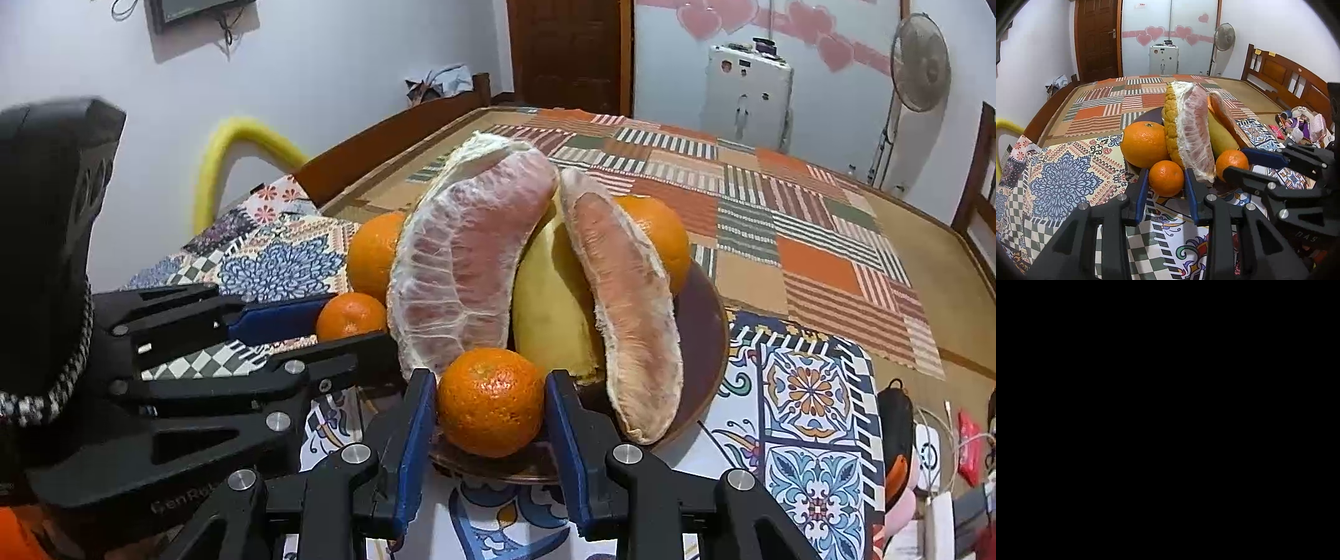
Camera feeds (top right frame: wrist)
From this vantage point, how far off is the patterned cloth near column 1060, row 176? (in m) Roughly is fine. Somewhere near 0.15 metres.
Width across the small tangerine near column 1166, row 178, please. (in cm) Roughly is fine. It measures about 3 centimetres.
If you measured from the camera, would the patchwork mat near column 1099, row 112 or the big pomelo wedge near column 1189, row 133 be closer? The big pomelo wedge, I think.
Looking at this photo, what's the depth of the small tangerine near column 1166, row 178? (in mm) 107 millimetres or so.
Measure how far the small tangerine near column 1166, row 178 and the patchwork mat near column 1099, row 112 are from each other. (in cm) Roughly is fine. The distance is about 65 centimetres.
